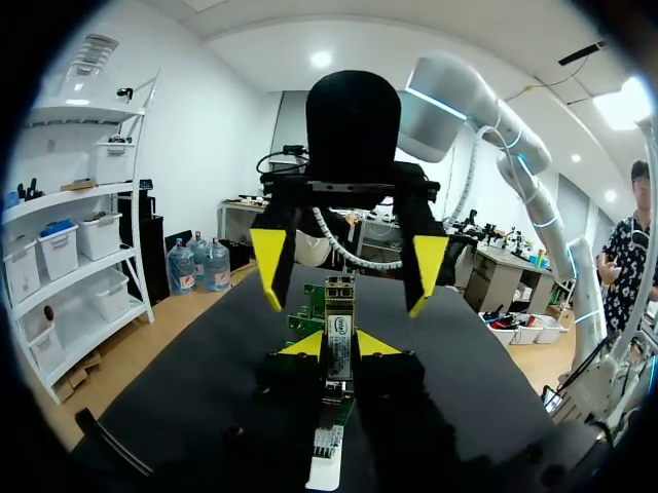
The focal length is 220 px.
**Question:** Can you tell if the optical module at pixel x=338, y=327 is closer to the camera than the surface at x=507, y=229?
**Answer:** yep

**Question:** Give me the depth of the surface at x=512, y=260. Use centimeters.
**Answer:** 170.9 centimeters

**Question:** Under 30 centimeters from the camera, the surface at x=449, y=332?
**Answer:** nope

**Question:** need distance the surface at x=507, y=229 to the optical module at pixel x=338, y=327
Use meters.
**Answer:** 3.581 meters

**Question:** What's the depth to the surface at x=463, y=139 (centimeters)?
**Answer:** 253.3 centimeters

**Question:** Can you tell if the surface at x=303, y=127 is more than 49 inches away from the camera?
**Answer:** yep

